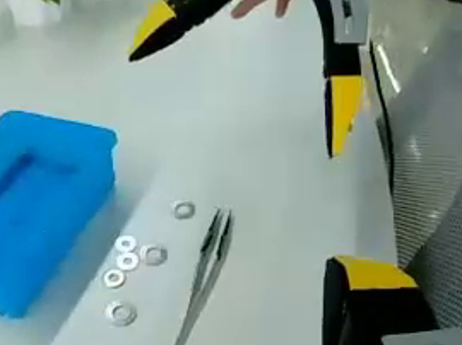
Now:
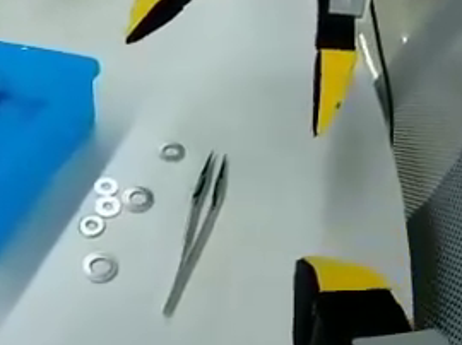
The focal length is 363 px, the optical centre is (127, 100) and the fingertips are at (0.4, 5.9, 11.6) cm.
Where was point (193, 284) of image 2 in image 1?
[200, 326]
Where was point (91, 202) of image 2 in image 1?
[113, 258]
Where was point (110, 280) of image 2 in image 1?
[130, 324]
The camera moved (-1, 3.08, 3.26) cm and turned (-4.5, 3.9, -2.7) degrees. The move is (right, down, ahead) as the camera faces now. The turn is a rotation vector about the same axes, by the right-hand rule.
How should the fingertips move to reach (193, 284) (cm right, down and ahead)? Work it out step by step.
In image 1: (200, 326)
Lens distortion: too large to triangulate
Estimated depth ≈ 17.2 cm
Right of the camera ≈ 3.5 cm
Down from the camera ≈ 9.8 cm
From the fingertips = (right, down, depth) - fingertips = (3.5, 9.8, 17.2) - (0.4, 5.9, 11.6) = (3.1, 3.9, 5.6) cm
Would the fingertips close on that exact spot? no
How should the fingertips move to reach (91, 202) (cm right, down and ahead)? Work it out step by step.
In image 1: (113, 258)
Lens distortion: too large to triangulate
Estimated depth ≈ 22.2 cm
Right of the camera ≈ -2.3 cm
Down from the camera ≈ 6.4 cm
From the fingertips = (right, down, depth) - fingertips = (-2.3, 6.4, 22.2) - (0.4, 5.9, 11.6) = (-2.7, 0.5, 10.6) cm
Would the fingertips close on that exact spot? no
